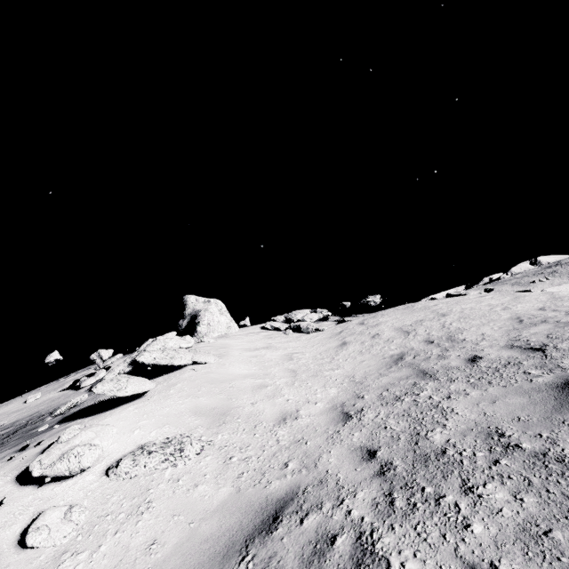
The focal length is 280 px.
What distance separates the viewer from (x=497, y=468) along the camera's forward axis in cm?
265

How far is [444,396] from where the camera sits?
4.54 metres

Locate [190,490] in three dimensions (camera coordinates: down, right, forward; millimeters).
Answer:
(2583, -1177, 3570)

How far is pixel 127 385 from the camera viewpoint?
6.04 meters

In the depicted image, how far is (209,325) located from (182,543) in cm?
1117

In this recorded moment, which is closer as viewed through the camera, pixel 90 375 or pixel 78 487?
pixel 78 487

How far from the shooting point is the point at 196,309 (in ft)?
48.0

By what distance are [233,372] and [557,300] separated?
1126cm

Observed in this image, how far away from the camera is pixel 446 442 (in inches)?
130

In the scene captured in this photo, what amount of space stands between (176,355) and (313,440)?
203 inches

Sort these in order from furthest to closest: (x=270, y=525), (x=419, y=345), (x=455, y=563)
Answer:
1. (x=419, y=345)
2. (x=270, y=525)
3. (x=455, y=563)

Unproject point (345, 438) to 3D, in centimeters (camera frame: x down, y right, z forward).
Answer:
(222, 88, 409)

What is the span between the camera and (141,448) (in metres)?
4.22

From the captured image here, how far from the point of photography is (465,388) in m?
4.67

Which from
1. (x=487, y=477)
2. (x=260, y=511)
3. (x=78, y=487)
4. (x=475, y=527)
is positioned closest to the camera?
(x=475, y=527)

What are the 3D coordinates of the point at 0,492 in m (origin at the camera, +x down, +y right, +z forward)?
(2.90, -3.94, 3.95)

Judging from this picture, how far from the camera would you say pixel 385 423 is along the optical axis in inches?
165

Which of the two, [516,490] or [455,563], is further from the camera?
[516,490]

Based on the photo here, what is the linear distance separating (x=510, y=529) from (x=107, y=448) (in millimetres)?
4857

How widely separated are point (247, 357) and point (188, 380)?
2590 mm

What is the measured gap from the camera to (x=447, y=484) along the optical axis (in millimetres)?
2623

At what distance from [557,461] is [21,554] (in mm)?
5315

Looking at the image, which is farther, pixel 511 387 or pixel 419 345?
pixel 419 345
